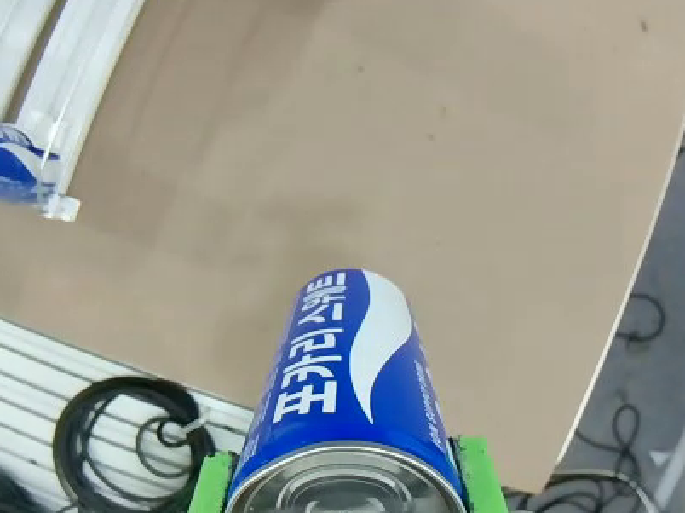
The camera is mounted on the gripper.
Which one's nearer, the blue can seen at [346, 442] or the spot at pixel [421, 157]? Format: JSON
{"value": "blue can seen at [346, 442]"}
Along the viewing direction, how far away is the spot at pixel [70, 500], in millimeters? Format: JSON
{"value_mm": 627}
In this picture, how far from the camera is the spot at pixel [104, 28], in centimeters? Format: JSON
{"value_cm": 46.5}
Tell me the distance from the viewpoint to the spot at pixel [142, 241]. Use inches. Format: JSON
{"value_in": 19.1}
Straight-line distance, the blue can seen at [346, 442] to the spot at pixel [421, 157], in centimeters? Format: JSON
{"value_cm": 41.1}
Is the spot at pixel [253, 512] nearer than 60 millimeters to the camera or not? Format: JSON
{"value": false}
